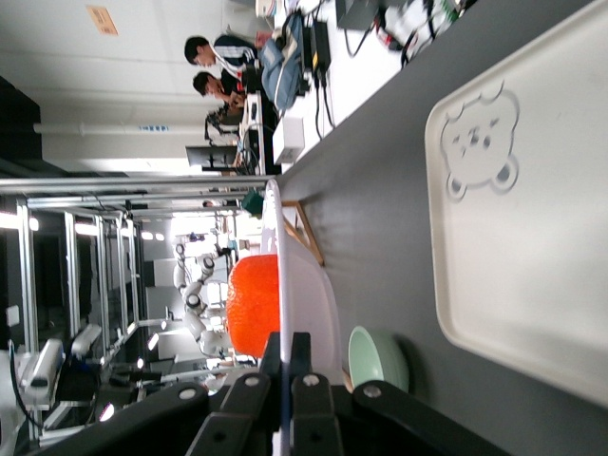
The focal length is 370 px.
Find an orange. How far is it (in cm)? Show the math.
Location: (254, 304)
Opposite edges: (253, 256), (253, 356)
Span in pixels = 356 - 256 = 100 px
Physical span ≈ 5.7 cm
Depth = focal length × physical span / span in pixels = 370 × 5.7 / 100 = 21.1 cm
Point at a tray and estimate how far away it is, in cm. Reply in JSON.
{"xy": [531, 238], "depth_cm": 30.3}
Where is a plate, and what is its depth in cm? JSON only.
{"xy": [309, 295], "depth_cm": 17.1}
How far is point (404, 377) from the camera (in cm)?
49.1
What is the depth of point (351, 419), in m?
0.108
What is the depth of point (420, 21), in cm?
45.5
